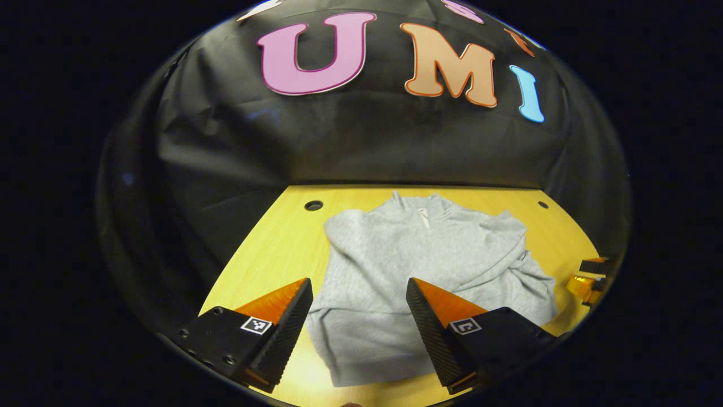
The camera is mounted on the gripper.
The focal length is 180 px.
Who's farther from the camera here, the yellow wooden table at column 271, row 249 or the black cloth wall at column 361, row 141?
the black cloth wall

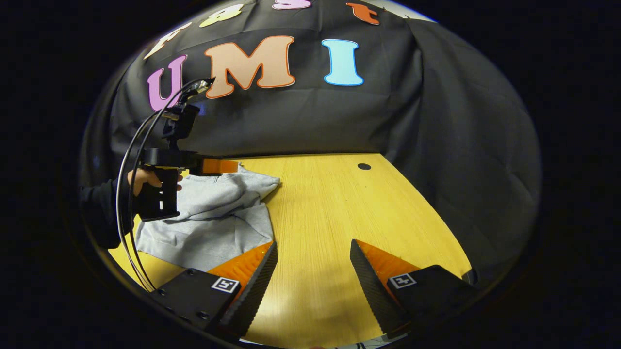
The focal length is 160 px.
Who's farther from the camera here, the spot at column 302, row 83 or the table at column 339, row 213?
the spot at column 302, row 83

